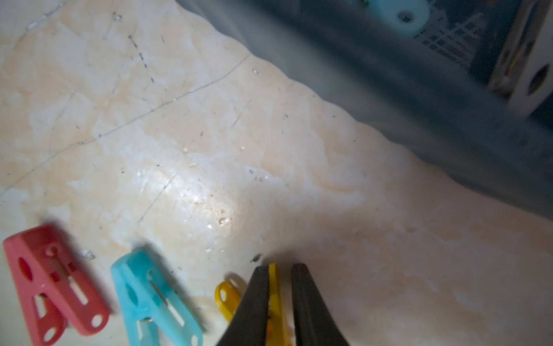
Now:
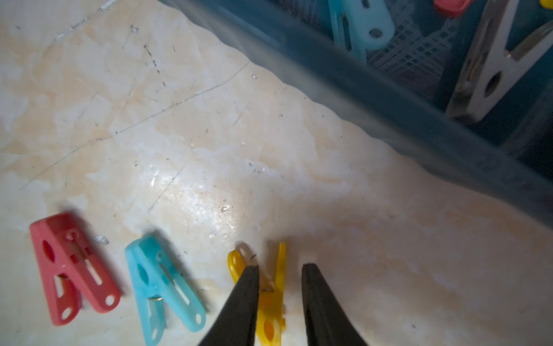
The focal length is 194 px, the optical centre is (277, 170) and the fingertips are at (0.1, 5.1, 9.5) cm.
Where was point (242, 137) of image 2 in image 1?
[241, 141]
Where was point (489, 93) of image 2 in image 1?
[533, 90]
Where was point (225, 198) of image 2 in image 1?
[223, 209]
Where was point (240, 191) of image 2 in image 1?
[239, 201]
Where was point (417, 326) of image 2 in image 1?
out of view
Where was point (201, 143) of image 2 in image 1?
[195, 148]
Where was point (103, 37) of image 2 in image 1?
[82, 26]
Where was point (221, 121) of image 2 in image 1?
[217, 123]
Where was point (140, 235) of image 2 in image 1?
[130, 249]
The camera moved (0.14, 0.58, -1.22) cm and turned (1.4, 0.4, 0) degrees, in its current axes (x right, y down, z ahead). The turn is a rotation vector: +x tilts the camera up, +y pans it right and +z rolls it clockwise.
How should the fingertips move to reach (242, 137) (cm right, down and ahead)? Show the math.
In image 1: (241, 141)
Lens distortion: small
With the camera's turn undone = (241, 141) rotated by (-1.4, -0.4, 0) degrees = (240, 146)
Parallax in y = 146 − 137 = 9 px, too small to triangulate
Estimated depth ≈ 10.4 cm
Right of the camera = (x − centre x) × depth / focal length = (242 − 277) × 10.4 / 194 = -1.9 cm
Down from the camera = (y − centre y) × depth / focal length = (137 − 170) × 10.4 / 194 = -1.8 cm
From the fingertips = (right, down, depth) − fingertips = (-1.9, -1.8, 10.4) − (0.1, 5.1, 9.5) = (-2.0, -6.9, 0.9) cm
Between the fingers? no
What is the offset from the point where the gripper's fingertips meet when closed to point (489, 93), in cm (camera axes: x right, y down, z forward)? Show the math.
In image 1: (533, 90)
Lens distortion: small
With the camera's turn undone = (533, 90) rotated by (-1.4, -0.4, 0) degrees = (527, 96)
Parallax in x = 527 − 489 = 38 px
Pixels from centre = 527 − 277 = 250 px
Depth = (focal length × move right − pixels from centre × move ahead) / parallax = (194 × 0.14 − 250 × (-1.22)) / 38 = (27.16 − (-305)) / 38 = 332.16 / 38 = 8.7 cm
Right of the camera ≈ 9.6 cm
Down from the camera ≈ -3.3 cm
From the fingertips = (right, down, depth) − fingertips = (9.6, -3.3, 8.7) − (0.1, 5.1, 9.5) = (9.5, -8.4, -0.8) cm
Between the fingers? no
